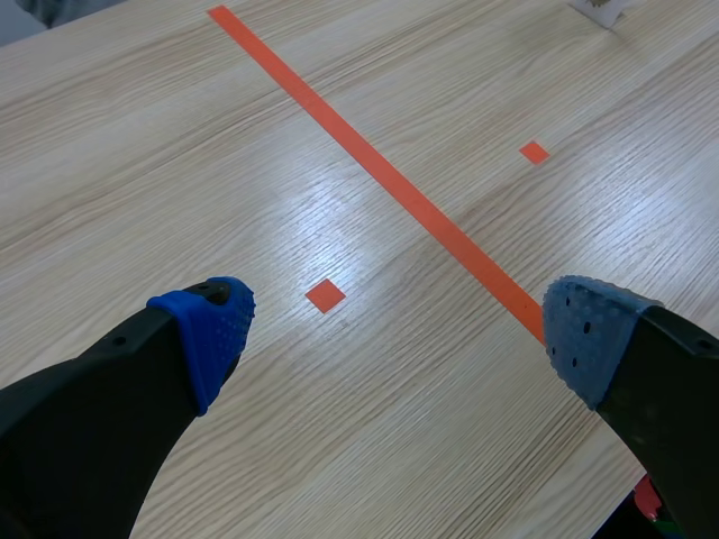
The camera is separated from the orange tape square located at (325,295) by 11.8in.
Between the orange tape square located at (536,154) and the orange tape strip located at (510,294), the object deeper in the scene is the orange tape square.
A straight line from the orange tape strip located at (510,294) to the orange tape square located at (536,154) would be 5.2in long.
